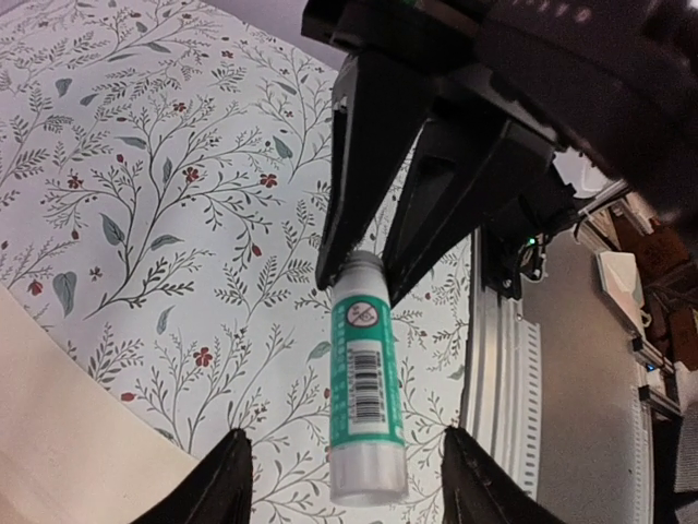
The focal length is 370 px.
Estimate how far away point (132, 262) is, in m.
0.251
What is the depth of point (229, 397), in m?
0.243
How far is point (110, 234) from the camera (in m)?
0.250
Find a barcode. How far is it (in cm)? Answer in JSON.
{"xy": [364, 354], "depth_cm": 9.8}
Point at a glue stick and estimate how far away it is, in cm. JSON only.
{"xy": [366, 441], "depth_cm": 7.9}
